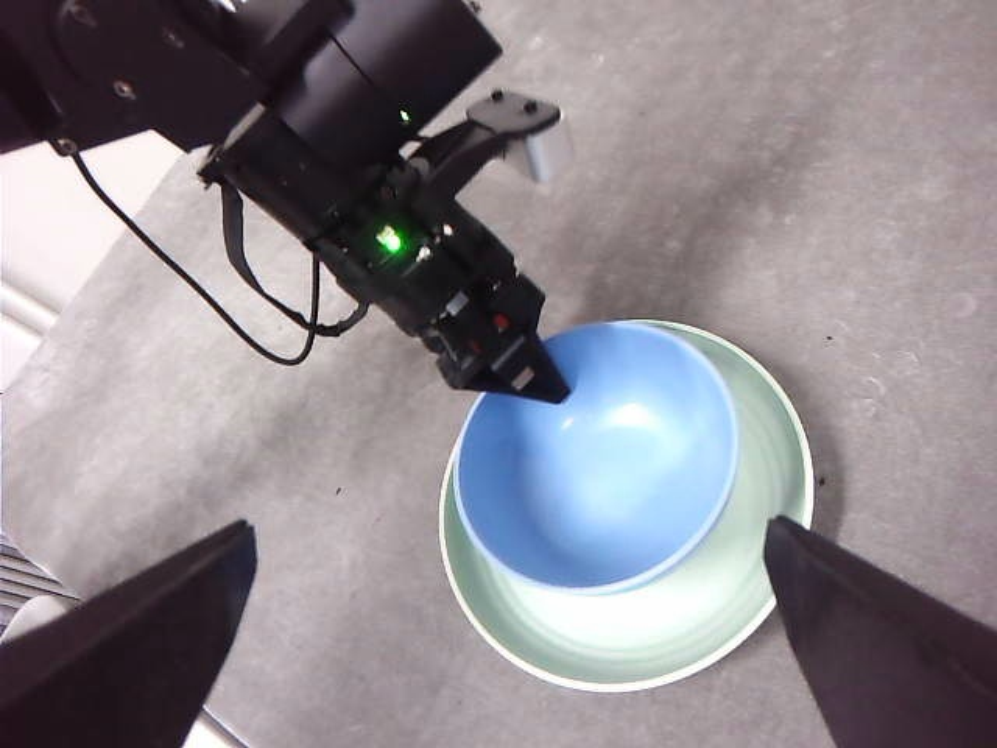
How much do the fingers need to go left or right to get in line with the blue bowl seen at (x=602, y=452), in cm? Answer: 4.8 cm right.
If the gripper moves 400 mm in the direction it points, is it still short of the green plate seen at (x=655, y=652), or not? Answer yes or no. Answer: No.
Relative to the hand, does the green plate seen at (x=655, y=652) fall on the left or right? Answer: Right.
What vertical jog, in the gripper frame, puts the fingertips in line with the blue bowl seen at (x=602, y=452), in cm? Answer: 10.3 cm down.
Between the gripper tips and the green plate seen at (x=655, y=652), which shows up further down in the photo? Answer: The green plate seen at (x=655, y=652).
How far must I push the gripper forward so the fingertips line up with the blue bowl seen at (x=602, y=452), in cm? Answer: Approximately 22.9 cm.
